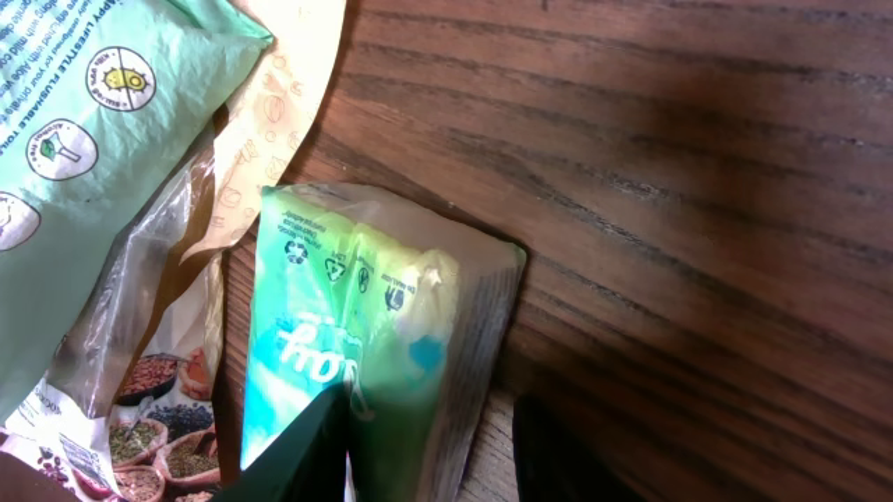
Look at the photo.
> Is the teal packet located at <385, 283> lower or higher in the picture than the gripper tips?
Higher.
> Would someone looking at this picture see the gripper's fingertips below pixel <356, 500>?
No.
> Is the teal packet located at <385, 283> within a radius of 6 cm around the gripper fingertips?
Yes.
